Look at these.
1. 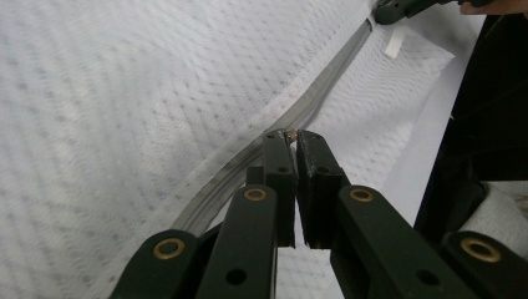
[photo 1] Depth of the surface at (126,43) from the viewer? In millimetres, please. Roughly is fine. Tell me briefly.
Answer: 112 mm or so.
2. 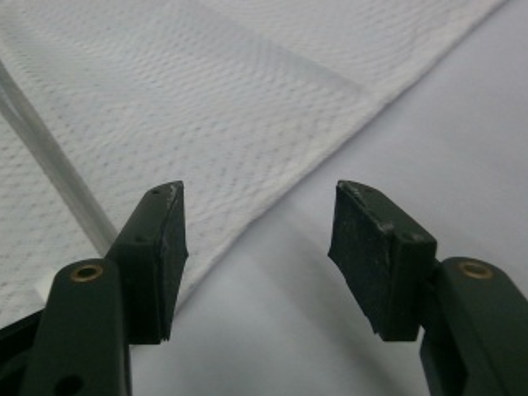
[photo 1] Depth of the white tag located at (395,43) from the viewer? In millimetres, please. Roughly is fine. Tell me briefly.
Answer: Depth: 209 mm.
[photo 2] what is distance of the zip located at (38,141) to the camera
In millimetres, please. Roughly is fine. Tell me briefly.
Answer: Roughly 195 mm.
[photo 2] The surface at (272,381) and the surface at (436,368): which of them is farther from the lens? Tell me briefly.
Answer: The surface at (272,381), it's more distant.
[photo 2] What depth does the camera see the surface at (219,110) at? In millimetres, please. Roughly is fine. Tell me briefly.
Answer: It's about 181 mm away.
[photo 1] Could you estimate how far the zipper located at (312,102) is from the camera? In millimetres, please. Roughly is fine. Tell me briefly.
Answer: Its depth is about 159 mm.
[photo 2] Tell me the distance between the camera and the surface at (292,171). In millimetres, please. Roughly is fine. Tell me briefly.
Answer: Estimated at 155 mm.
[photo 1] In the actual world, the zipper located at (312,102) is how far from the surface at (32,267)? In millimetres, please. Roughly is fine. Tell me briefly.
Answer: Looks like 142 mm.
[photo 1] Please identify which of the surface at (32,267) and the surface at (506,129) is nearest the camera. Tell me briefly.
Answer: The surface at (32,267) sits closer.
